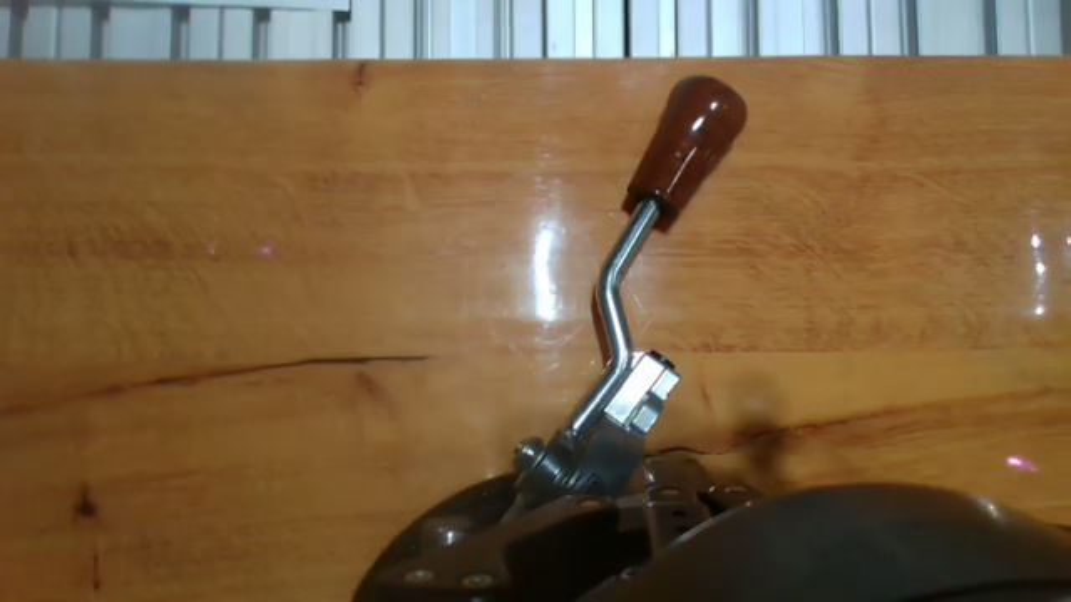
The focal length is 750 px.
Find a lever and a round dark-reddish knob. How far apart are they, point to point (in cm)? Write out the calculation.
Lever: pixel (586, 462), depth ≈ 32.3 cm
Round dark-reddish knob: pixel (705, 116), depth ≈ 37.6 cm
Offset in the image plane ≈ 17.2 cm
Depth offset = 37.6 - 32.3 = 5.3 cm
Distance = √(offset in the image plane² + depth offset²) = √(17.2² + 5.3²) = 18.0 cm
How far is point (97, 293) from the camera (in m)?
0.411
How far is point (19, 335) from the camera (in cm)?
40.9
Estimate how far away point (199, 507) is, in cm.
40.4
